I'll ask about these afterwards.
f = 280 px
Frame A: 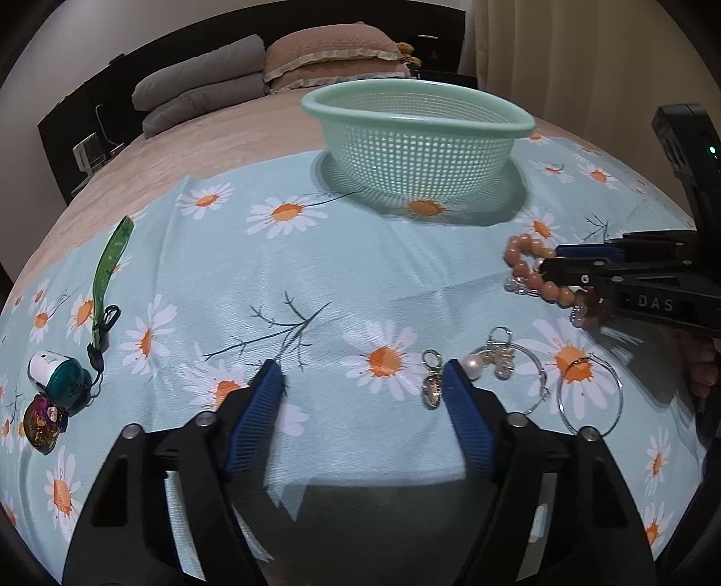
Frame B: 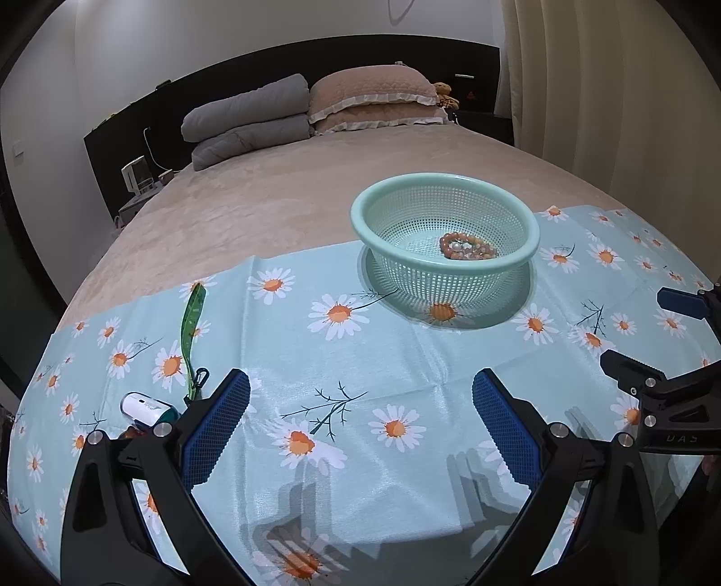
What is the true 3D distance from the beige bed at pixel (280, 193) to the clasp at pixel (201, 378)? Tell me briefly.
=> About 44.4 cm apart.
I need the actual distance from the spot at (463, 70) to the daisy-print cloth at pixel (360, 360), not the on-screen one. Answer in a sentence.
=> They're about 197.1 cm apart.
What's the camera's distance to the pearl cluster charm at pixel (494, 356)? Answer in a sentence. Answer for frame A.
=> The camera is 11.8 cm from the pearl cluster charm at pixel (494, 356).
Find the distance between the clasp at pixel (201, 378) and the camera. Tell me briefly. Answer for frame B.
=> Looks like 23.6 cm.
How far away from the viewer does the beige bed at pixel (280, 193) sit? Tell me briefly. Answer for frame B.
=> Approximately 56.1 cm.
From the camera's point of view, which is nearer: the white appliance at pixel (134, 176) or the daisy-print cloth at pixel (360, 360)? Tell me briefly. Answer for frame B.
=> Should be the daisy-print cloth.
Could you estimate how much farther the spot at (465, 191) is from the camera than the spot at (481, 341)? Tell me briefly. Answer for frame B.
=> Around 10.4 cm deeper.
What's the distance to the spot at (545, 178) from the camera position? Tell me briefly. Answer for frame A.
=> Roughly 23.5 cm.
